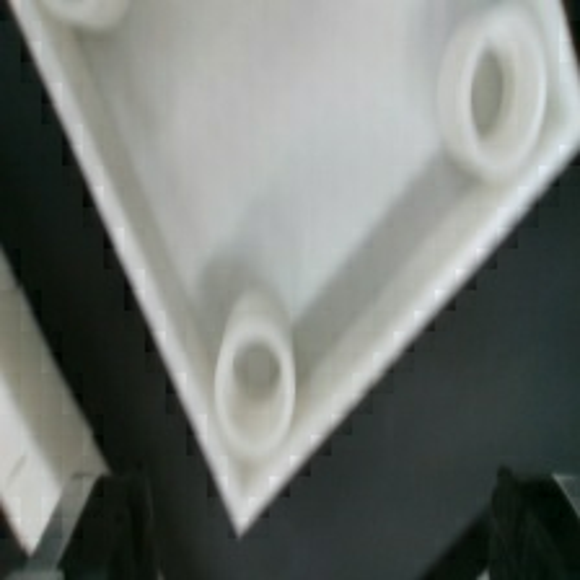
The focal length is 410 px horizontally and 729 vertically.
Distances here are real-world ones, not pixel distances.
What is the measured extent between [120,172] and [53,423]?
0.221 ft

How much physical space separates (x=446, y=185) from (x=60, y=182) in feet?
0.56

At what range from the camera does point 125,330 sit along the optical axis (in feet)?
0.63

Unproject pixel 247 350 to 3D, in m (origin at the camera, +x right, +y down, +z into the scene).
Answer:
(-0.022, 0.017, 0.191)

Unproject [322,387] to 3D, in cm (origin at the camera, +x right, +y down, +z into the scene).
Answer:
(1.2, 2.5, 17.8)

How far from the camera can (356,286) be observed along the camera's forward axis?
0.621 ft

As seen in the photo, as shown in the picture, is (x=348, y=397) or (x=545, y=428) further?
(x=545, y=428)

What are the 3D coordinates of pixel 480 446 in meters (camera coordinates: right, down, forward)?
(0.092, 0.045, 0.203)

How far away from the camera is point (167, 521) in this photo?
0.20 metres

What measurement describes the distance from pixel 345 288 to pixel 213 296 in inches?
2.41

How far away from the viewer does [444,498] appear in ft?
0.68

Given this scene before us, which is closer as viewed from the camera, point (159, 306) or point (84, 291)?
point (159, 306)

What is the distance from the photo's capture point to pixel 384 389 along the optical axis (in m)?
0.20

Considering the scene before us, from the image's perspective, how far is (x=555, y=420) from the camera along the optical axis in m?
0.20

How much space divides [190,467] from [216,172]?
0.08m

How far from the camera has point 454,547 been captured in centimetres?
20.9

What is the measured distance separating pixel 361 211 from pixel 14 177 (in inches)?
6.08

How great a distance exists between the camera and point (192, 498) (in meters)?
0.20

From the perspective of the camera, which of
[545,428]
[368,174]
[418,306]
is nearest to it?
[418,306]

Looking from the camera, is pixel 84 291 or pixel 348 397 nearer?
pixel 348 397

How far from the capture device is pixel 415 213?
0.19 metres

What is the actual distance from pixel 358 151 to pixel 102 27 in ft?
0.36

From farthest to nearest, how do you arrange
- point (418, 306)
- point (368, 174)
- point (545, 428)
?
point (545, 428) > point (368, 174) > point (418, 306)
